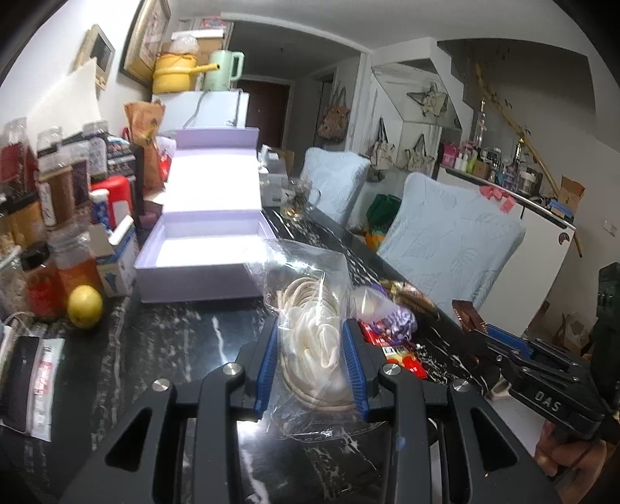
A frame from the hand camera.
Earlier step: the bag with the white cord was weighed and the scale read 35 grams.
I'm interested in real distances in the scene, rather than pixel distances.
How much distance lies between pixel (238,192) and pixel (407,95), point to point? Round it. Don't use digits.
Two hundred forty-four centimetres.
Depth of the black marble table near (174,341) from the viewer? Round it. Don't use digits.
Twenty-four centimetres.
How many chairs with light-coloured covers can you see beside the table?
I can see two covered chairs.
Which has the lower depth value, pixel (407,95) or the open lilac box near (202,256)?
The open lilac box near (202,256).
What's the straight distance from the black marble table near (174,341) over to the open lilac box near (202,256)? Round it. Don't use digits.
Twenty-one centimetres.
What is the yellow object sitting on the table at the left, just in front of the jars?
A lemon
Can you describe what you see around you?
I'm at a dark marble-patterned table in a home, with my gripper around a clear plastic bag holding a coiled white cord. An open lilac box stands behind it, with jars and bottles crowded on the left and colourful packets on the right. Covered chairs, hanging bags and a cluttered counter are further back.
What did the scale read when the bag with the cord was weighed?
The scale read 35 grams.
